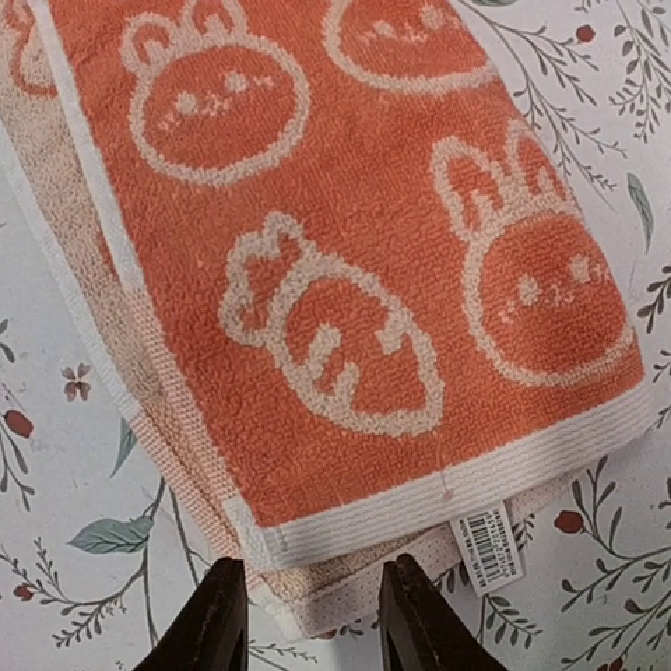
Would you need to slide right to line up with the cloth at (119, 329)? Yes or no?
No

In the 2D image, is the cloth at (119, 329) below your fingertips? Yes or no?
No

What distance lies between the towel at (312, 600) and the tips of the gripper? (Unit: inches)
1.3 inches

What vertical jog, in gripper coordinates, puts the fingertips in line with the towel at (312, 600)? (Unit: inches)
1.2 inches down

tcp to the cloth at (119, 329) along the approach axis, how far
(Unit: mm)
49 millimetres

